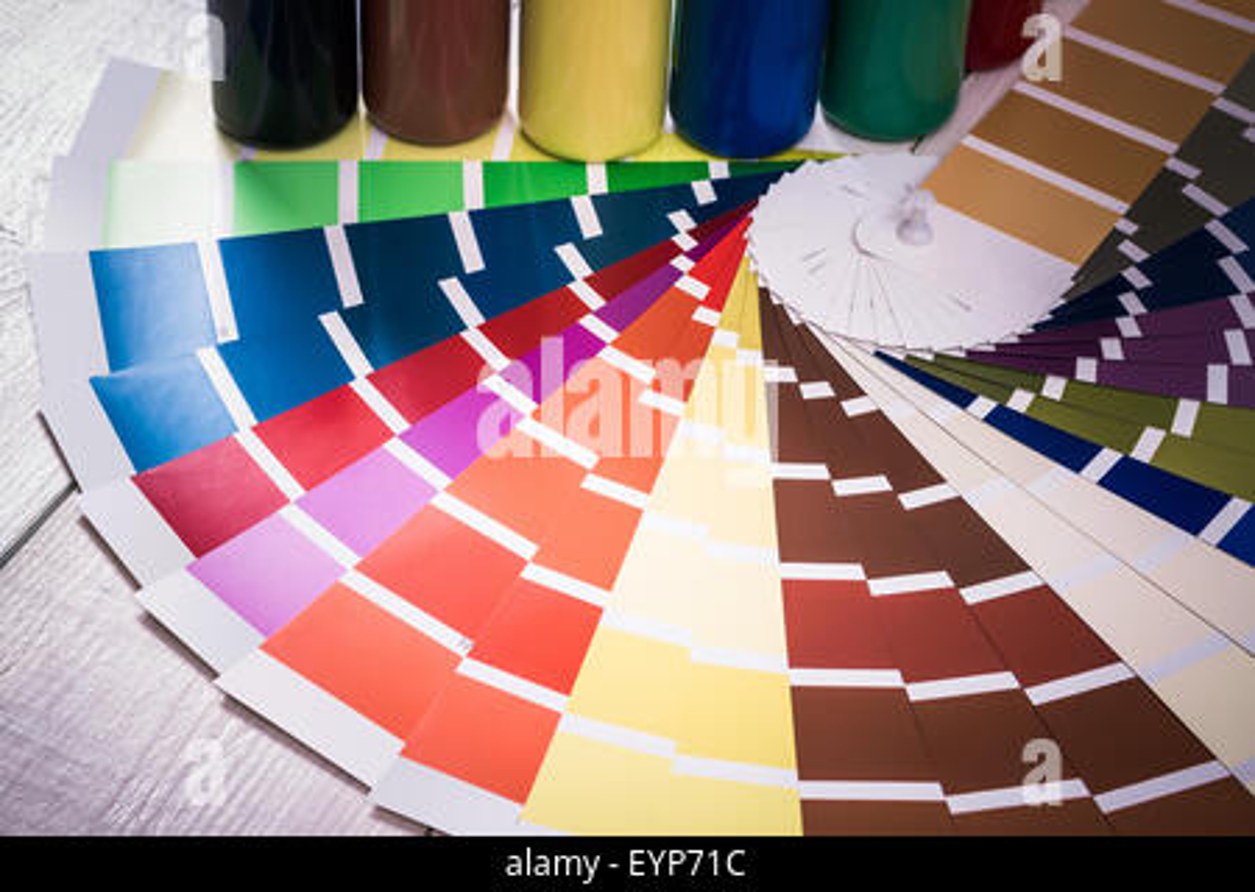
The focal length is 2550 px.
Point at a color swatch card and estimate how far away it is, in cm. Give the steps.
Location: (319, 190)
Edges: (51, 207), (787, 168)
Span in the image = √((787 − 51)² + (207 − 168)²) = 737 px
Actual span ≈ 19.5 cm
Depth = focal length × actual span ÷ span in the image = 2550 × 19.5 ÷ 737 = 67.5 cm
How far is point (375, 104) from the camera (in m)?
0.69
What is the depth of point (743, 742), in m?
0.56
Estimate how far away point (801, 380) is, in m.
0.64
